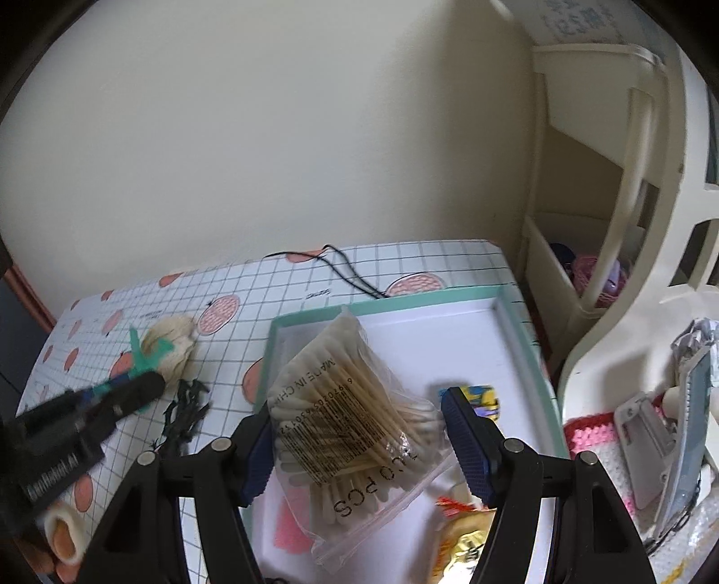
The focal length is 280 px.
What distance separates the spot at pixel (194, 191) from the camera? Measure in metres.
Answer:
It's about 0.378 m away.
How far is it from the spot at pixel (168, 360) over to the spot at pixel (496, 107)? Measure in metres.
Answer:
Looks like 0.517 m.
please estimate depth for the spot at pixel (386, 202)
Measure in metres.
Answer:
The camera is 0.397 m from the spot at pixel (386, 202).
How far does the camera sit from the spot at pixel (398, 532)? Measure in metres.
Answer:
The camera is 0.150 m from the spot at pixel (398, 532).
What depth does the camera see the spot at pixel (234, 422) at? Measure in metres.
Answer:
Its depth is about 0.230 m.
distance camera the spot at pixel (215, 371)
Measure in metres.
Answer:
That's 0.275 m.
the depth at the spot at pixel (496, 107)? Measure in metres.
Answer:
About 0.262 m from the camera.
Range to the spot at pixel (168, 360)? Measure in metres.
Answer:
Looks like 0.249 m.
